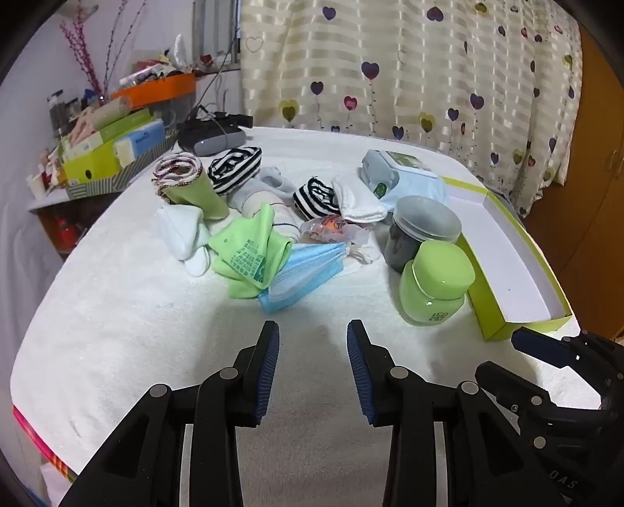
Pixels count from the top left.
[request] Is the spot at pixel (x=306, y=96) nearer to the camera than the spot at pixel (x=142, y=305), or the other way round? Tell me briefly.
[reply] The spot at pixel (x=142, y=305) is closer to the camera.
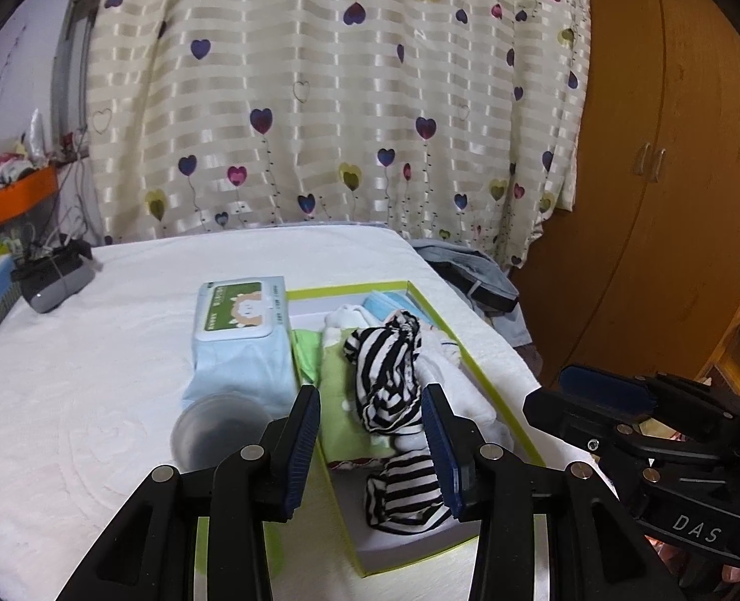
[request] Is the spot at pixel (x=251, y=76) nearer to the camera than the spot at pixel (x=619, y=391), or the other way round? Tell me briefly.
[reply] The spot at pixel (x=619, y=391) is closer to the camera.
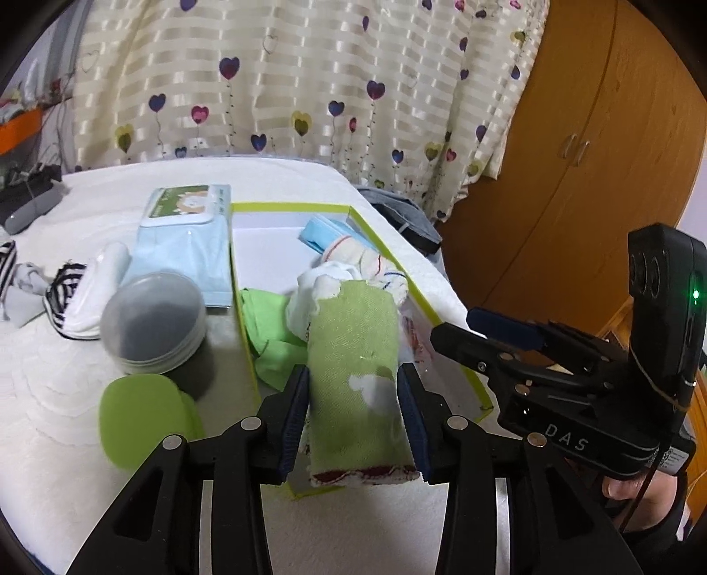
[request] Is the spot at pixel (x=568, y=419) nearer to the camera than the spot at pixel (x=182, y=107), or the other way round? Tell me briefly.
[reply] The spot at pixel (x=568, y=419) is closer to the camera.
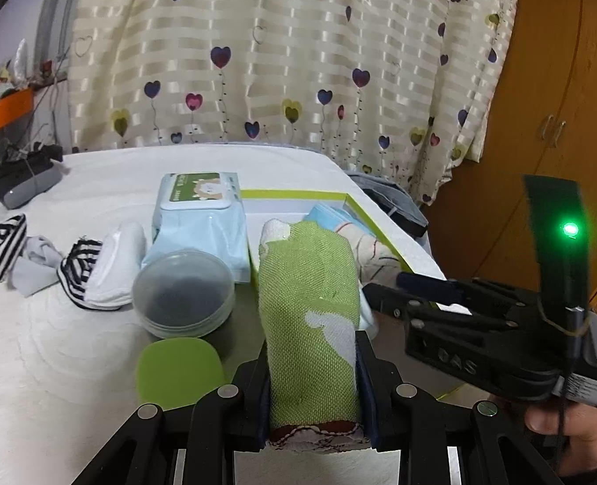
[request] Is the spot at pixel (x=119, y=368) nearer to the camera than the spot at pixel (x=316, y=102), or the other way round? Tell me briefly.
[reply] The spot at pixel (x=119, y=368) is closer to the camera.
